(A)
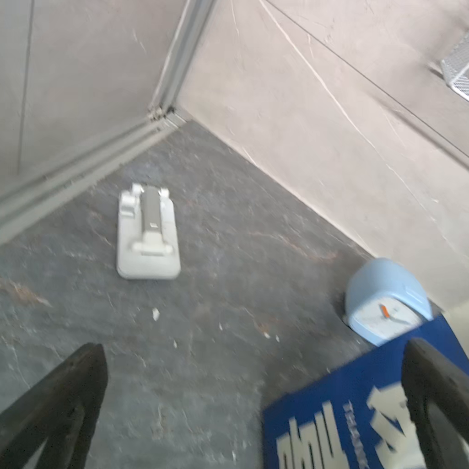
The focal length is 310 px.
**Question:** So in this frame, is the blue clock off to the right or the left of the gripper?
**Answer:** right

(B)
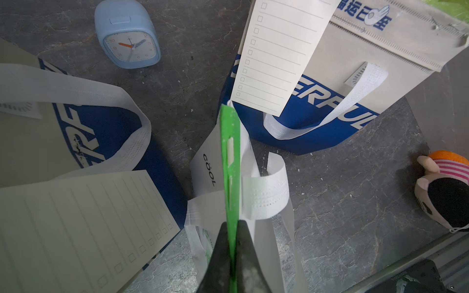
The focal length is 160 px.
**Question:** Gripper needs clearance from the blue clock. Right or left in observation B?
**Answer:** right

